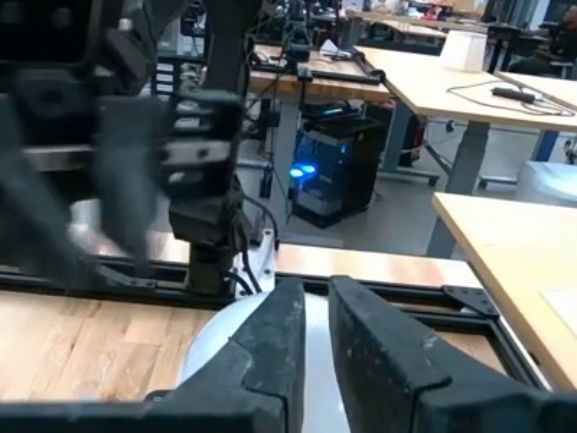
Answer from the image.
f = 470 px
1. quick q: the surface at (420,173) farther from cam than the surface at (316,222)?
yes
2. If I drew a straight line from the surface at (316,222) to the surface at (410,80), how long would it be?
0.80 metres
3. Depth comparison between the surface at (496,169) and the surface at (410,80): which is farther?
the surface at (496,169)
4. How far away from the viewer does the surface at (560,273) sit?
0.76 metres
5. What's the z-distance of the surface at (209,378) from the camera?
0.06 metres
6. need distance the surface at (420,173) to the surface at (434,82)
1.10 metres
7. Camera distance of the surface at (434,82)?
2.03 metres
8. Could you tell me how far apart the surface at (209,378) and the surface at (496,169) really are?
3.27 metres
